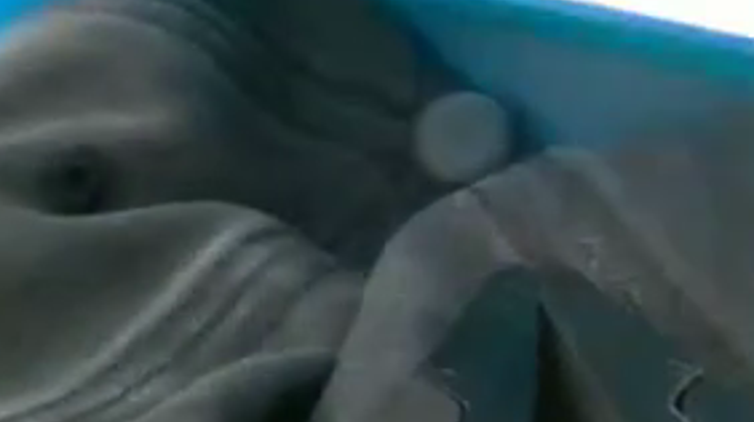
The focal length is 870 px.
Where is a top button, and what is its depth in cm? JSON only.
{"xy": [463, 134], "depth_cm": 14.2}
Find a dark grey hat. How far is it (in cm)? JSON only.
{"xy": [185, 263], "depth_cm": 11.5}
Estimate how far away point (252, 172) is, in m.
0.13
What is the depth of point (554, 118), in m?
0.14
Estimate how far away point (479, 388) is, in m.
0.07
